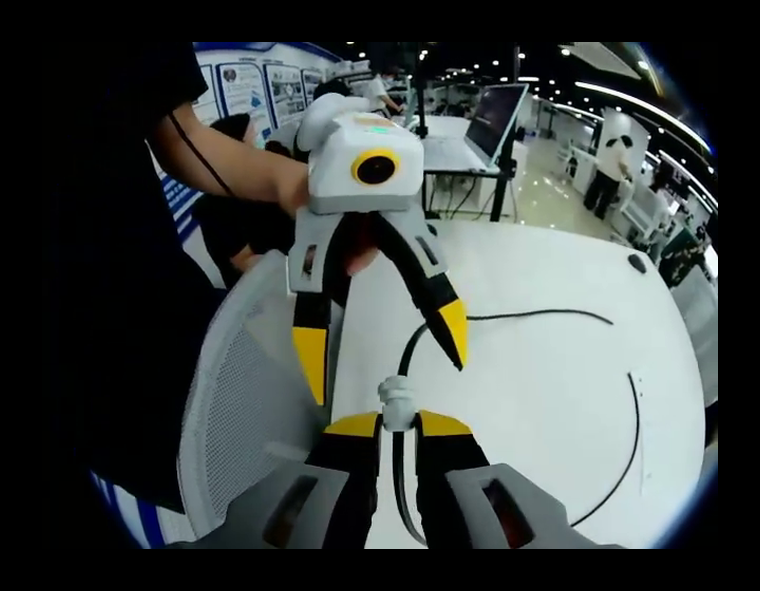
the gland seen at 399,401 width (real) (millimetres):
17
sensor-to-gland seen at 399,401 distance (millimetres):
113
